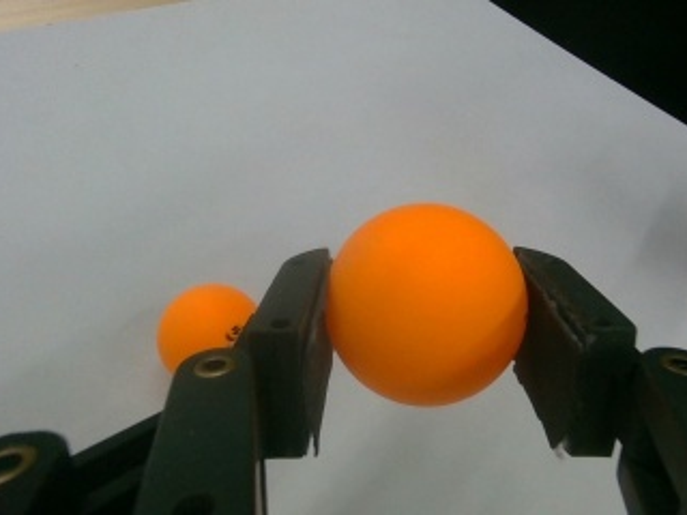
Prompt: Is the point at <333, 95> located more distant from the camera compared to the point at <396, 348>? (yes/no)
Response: yes

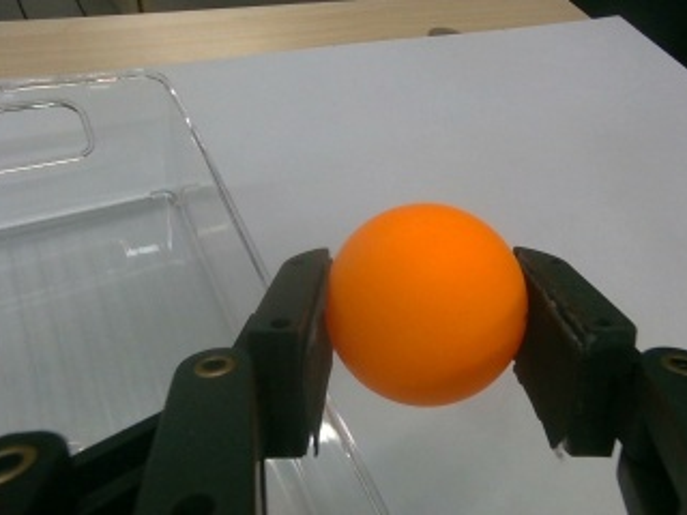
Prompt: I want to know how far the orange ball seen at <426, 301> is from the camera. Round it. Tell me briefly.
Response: Somewhere near 7cm.

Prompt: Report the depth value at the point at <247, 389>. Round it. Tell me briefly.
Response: Maybe 6cm.

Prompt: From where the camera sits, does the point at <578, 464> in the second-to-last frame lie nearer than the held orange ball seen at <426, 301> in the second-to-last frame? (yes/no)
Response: no

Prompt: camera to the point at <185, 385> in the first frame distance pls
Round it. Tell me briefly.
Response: Around 7cm.

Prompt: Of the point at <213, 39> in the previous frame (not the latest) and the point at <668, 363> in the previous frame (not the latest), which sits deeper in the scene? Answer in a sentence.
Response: The farther one is the point at <213, 39> in the previous frame (not the latest).

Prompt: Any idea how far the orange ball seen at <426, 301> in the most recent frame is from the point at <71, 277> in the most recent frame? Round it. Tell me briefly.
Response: Around 22cm, point to point.

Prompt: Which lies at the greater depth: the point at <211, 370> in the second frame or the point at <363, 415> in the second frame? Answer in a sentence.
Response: The point at <363, 415> in the second frame is farther.

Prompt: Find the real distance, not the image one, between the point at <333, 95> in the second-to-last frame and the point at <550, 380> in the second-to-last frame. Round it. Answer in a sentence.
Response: It comes to 30cm.

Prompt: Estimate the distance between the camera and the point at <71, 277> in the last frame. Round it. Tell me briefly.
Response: 23cm or so.

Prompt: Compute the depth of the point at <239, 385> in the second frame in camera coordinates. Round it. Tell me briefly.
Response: Somewhere near 6cm.

